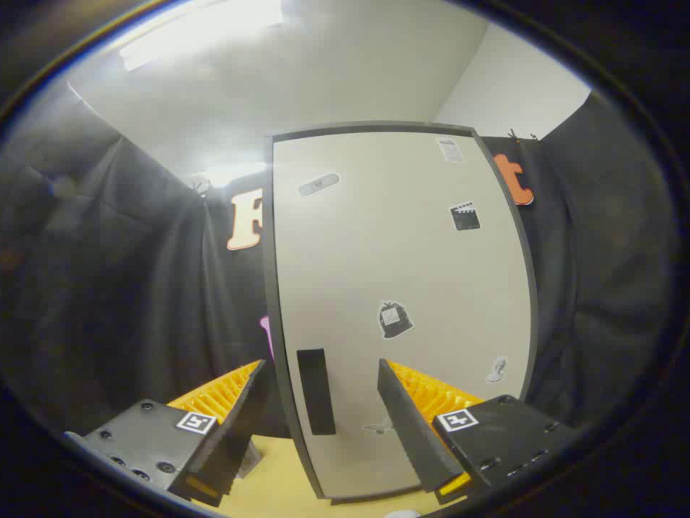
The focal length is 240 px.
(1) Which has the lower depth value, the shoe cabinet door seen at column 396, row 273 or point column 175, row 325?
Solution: The shoe cabinet door seen at column 396, row 273.
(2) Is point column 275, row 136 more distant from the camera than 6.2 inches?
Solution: Yes.
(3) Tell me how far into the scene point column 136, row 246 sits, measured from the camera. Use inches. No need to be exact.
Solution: 22 inches.
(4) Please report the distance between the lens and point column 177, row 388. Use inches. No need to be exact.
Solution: 21 inches.
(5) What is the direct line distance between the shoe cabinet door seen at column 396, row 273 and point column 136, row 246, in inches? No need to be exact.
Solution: 32 inches.
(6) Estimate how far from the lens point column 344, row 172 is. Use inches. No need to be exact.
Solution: 12 inches.
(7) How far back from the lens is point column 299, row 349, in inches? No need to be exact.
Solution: 10 inches.
